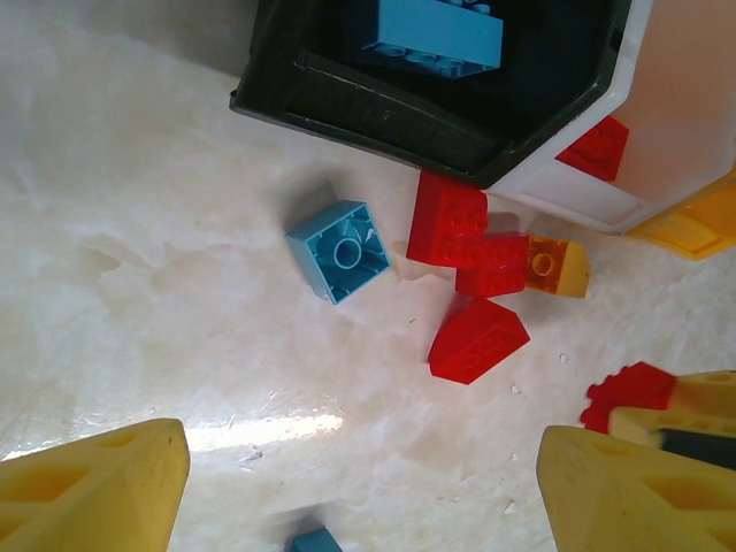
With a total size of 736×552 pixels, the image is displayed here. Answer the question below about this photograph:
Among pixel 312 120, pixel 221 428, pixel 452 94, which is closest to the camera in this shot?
pixel 312 120

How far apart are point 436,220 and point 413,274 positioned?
0.034m

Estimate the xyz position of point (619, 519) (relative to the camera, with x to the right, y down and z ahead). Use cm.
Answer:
(3.9, 3.6, 6.7)

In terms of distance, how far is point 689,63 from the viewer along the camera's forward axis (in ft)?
0.808

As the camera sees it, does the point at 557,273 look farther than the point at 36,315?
Yes

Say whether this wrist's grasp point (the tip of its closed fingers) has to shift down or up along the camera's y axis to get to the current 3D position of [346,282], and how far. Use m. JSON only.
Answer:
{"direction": "up", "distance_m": 0.033}

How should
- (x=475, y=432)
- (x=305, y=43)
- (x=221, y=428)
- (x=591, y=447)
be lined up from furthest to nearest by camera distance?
1. (x=475, y=432)
2. (x=221, y=428)
3. (x=305, y=43)
4. (x=591, y=447)

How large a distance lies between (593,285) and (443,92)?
0.645 feet

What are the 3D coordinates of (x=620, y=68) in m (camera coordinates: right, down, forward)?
(0.096, -0.078, 0.166)

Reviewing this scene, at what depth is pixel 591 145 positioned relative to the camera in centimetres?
25.8

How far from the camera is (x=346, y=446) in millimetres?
236

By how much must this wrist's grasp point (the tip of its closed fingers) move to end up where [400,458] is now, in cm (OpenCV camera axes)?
(2.2, 6.8, 16.5)

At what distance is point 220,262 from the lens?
182mm

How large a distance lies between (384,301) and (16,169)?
157 millimetres

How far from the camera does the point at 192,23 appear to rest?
0.523 feet

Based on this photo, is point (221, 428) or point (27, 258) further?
point (221, 428)

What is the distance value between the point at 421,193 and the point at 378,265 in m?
0.050

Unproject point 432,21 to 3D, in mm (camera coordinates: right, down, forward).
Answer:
(28, -99, 171)

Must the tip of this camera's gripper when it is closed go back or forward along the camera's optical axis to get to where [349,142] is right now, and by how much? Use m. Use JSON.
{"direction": "forward", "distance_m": 0.074}

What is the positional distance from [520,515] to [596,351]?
0.138 meters

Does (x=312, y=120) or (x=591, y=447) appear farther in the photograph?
(x=312, y=120)

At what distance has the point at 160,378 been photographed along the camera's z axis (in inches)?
7.03

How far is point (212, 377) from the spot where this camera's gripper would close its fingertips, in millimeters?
115

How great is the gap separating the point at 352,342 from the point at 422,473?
0.106m

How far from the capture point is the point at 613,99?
170 mm

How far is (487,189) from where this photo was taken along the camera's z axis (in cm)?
21.0

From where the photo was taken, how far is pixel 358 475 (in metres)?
0.244
